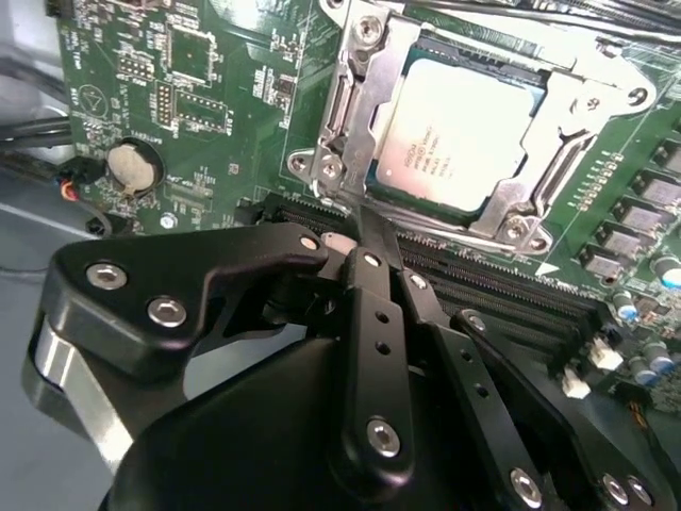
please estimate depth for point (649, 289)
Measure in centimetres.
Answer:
16.0 centimetres.
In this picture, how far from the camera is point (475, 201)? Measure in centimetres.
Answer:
14.7 centimetres.
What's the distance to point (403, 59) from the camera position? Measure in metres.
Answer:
0.126 metres.
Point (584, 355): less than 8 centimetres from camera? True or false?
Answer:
False.
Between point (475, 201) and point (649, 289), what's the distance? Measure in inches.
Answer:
3.1 inches.
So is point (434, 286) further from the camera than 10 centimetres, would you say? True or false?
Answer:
True.
